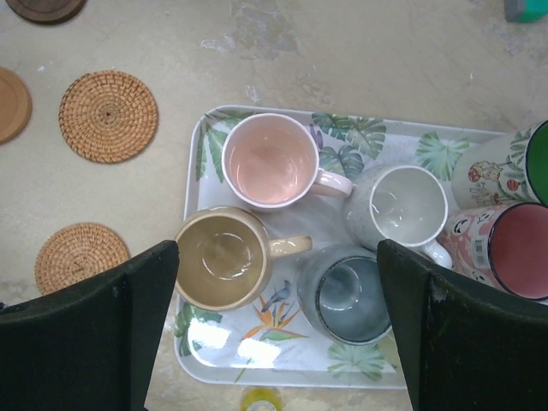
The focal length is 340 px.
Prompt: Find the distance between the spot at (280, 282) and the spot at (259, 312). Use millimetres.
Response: About 41 millimetres.

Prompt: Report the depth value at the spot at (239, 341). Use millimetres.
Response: About 376 millimetres.

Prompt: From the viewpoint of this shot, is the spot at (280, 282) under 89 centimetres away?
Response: Yes.

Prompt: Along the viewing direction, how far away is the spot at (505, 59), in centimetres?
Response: About 43.9 centimetres.

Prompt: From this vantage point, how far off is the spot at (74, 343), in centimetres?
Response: About 7.5 centimetres.

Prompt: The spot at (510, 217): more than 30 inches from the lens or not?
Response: No.

